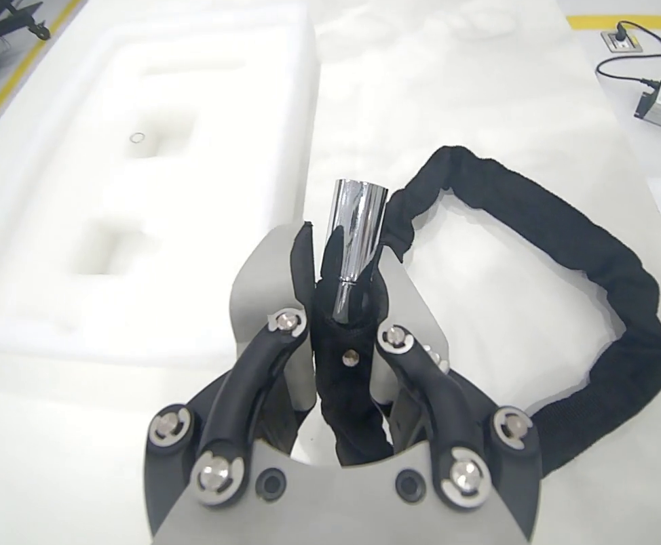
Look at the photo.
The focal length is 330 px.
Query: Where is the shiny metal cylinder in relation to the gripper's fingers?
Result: The shiny metal cylinder is between the gripper's two fingers.
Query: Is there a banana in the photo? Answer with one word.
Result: No
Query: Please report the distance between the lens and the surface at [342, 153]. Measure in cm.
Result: 25.5
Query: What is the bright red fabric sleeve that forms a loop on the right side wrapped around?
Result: The fabric sleeve forming the loop is black, not red, and what it is wrapped around can't be seen.
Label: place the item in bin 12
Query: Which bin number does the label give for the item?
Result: The label says the item goes in bin 12.
